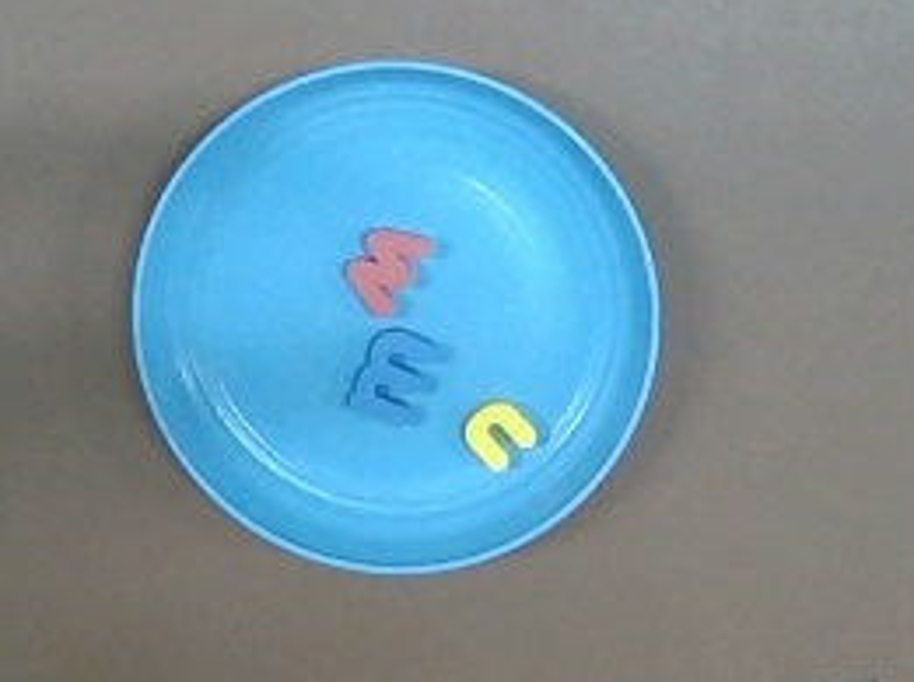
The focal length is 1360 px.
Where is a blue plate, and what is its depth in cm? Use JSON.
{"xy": [400, 288], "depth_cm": 52.5}
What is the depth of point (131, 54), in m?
0.521
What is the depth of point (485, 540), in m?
0.525
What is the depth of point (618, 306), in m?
0.520
